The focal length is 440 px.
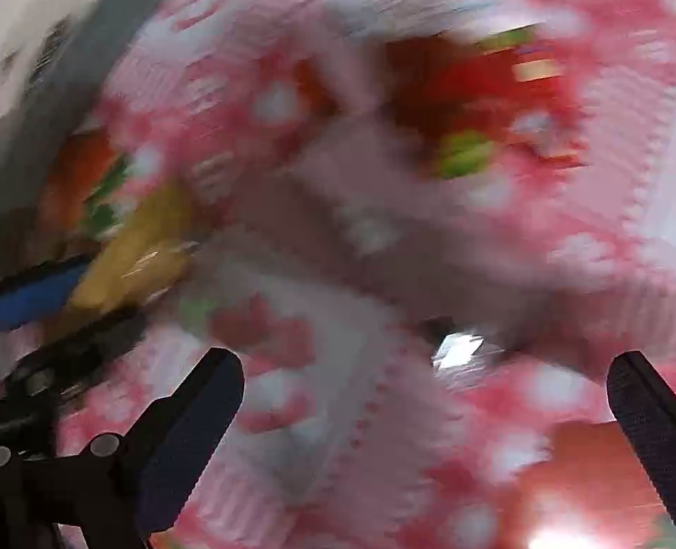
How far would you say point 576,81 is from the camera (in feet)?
0.40

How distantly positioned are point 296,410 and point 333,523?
4.0cm

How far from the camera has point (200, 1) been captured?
17.9 centimetres

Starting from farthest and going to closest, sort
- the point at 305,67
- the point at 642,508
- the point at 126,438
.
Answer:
the point at 305,67, the point at 642,508, the point at 126,438

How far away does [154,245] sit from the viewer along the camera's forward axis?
0.14m

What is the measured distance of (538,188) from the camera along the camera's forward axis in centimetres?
12.3

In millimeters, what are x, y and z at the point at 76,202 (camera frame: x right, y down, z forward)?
(-125, -29, 179)

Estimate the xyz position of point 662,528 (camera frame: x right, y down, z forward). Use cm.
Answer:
(9.7, 8.8, 9.5)

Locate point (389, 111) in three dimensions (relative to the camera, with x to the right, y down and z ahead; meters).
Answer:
(0.015, -0.050, 0.127)

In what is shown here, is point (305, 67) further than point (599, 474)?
Yes

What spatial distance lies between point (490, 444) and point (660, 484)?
0.182 ft

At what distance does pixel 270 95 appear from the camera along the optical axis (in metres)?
0.15

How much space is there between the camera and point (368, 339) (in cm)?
13.2

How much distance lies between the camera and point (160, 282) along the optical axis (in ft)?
0.49

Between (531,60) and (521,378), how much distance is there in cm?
10.6

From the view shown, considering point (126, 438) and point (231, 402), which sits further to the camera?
point (231, 402)

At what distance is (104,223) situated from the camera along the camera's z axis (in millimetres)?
170

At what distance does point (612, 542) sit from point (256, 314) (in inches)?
5.45

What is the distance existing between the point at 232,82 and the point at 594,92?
0.14 meters

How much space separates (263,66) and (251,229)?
6.6 centimetres

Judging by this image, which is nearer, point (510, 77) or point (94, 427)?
point (510, 77)

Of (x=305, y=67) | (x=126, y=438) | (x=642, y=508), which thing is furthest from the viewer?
(x=305, y=67)

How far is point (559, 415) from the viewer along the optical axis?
0.11 meters
